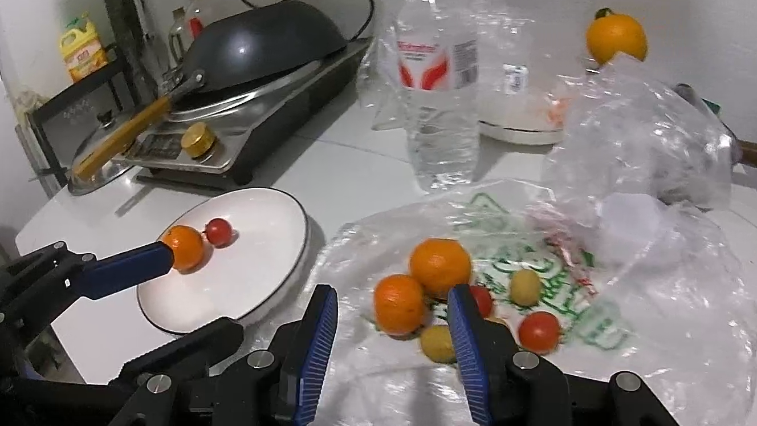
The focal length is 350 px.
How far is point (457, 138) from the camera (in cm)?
30.8
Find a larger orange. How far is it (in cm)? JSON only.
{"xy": [439, 264], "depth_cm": 22.7}
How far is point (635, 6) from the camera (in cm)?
40.6
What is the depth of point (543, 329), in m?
0.194
